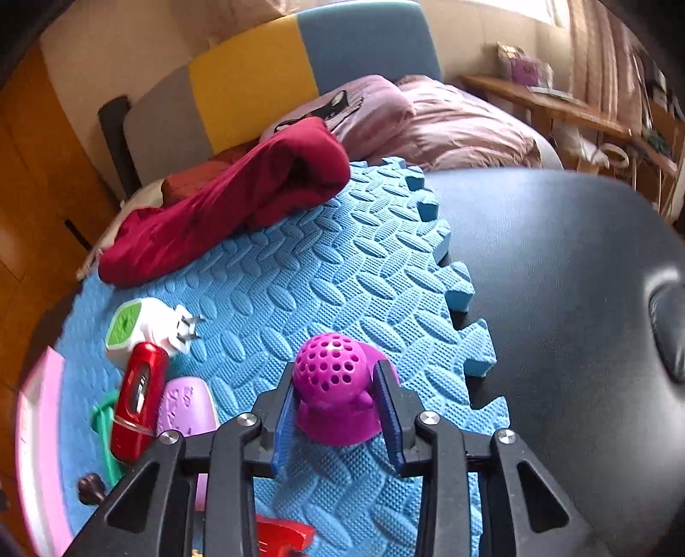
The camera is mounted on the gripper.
1. Judge whether the purple perforated toy seen at (334, 386) lies more than 4.1 cm away from the camera. Return a boolean.
true
2. what is distance of the spot at pixel (429, 438) to the camera
Measure in centimetres.
7.0 cm
3. In this photo, does the blue foam mat seen at (299, 278) lie less than 10 cm from the point the shot was taken from? Return a boolean.
false
4. Could you estimate how much farther the spot at pixel (438, 118) is from the camera than the folded red cloth seen at (239, 193)? Measure in centimetres.
13.5 cm
